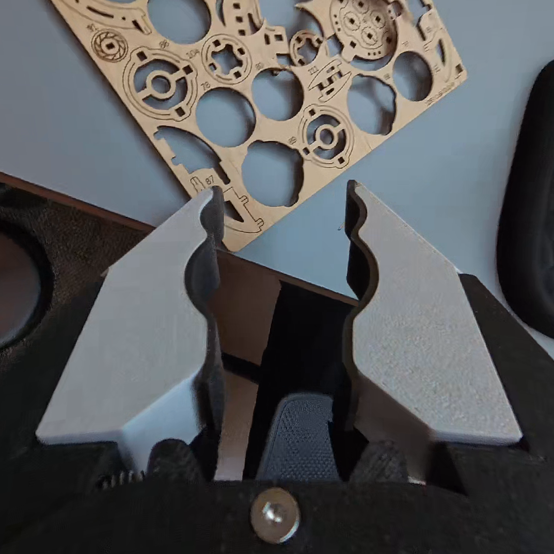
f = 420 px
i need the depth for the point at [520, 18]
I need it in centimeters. 24 cm
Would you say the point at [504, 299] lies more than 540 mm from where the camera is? No
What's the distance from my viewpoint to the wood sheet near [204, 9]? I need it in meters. 0.17 m
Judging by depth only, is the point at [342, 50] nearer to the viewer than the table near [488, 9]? Yes
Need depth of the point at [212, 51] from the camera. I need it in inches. 7 in
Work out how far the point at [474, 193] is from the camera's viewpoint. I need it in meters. 0.23 m
